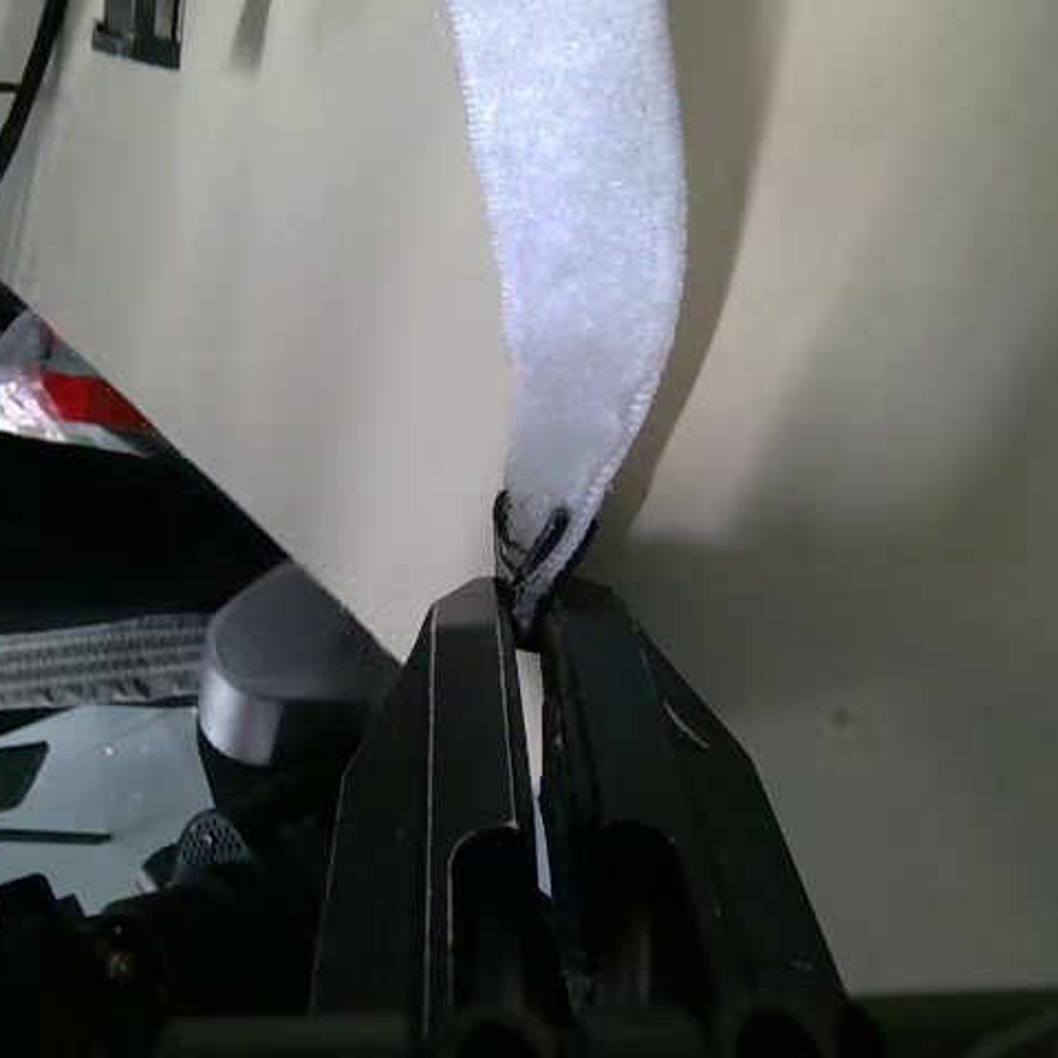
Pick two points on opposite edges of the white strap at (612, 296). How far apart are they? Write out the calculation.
Physical size ≈ 1.8 cm
Edge pixels: (504, 309), (679, 289)
Size in the image = √((679 − 504)² + (309 − 289)²) = 176 px
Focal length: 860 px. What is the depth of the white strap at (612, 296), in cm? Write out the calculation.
Distance = focal length × physical size / size in the image = 860 × 1.8 / 176 = 8.8 cm
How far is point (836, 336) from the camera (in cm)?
8.1
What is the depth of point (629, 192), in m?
0.09
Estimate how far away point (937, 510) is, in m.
0.08
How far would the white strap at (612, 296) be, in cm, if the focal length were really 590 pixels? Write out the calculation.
Distance = focal length × physical size / size in the image = 590 × 1.8 / 176 = 6.0 cm
